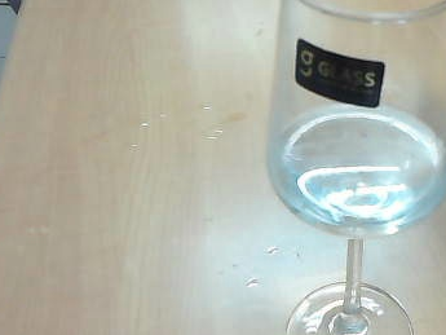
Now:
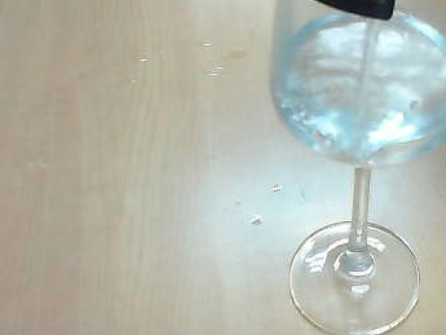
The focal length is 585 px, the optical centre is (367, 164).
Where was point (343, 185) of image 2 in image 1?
[338, 245]
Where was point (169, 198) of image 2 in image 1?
[168, 261]
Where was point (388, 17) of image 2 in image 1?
[375, 105]
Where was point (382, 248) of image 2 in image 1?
[376, 310]
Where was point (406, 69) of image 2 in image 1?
[393, 152]
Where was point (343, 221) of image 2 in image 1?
[338, 282]
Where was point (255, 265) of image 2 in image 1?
[251, 328]
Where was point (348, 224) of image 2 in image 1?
[343, 285]
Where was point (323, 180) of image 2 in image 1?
[319, 241]
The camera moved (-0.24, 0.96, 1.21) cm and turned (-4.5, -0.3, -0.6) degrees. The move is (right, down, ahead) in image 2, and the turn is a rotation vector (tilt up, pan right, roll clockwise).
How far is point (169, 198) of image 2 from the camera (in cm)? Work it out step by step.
Match in image 1: (168, 261)
Lens distortion: small
Corrected for the turn = (168, 261) rotated by (4.5, 0.3, 0.6) degrees = (173, 212)
Disparity in y = 212 - 198 = 14 px
Pixels from centre = 212 - 164 = 48 px
Depth = (focal length × move down - pixels from centre × move ahead) / disparity = (585 × 0.96 - 48 × 1.21) / 14 = (561.6 - 58.08) / 14 = 503.52 / 14 = 36.0 cm
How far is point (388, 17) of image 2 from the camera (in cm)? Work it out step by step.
Match in image 1: (375, 105)
Lens distortion: small
Corrected for the turn = (375, 105) rotated by (4.5, 0.3, 0.6) degrees = (379, 58)
Disparity in y = 58 - 17 = 41 px
Pixels from centre = 58 - 164 = -106 px
Depth = (focal length × move down - pixels from centre × move ahead) / disparity = (585 × 0.96 - (-106) × 1.21) / 41 = (561.6 - (-128.26)) / 41 = 689.86 / 41 = 16.8 cm
